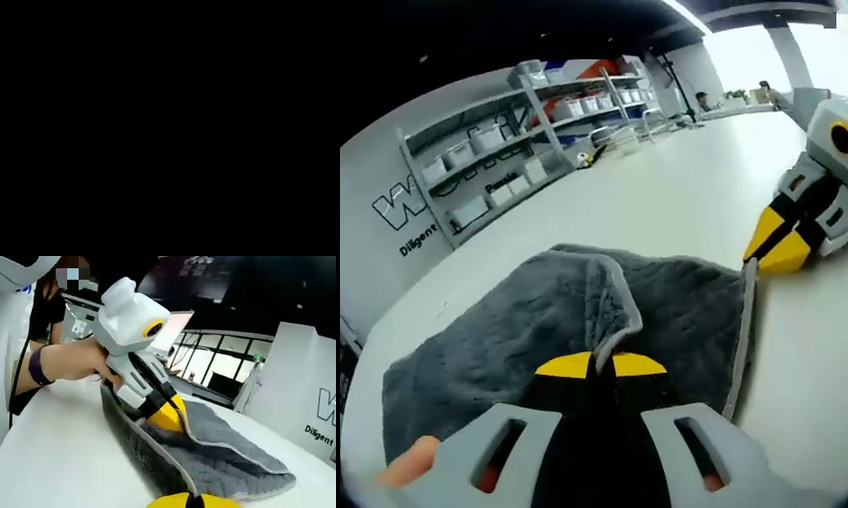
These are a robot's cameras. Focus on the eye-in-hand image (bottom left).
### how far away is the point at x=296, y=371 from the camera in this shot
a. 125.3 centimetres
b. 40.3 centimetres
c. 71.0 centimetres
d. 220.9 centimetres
d.

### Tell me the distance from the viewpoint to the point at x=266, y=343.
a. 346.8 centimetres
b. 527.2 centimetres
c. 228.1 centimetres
a.

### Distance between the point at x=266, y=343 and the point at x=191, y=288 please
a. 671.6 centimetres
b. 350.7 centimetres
b.

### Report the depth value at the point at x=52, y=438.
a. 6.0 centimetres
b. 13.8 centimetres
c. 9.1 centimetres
b.

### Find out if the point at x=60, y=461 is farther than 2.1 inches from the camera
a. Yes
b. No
a.

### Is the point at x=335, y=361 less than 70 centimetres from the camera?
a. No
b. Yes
a.

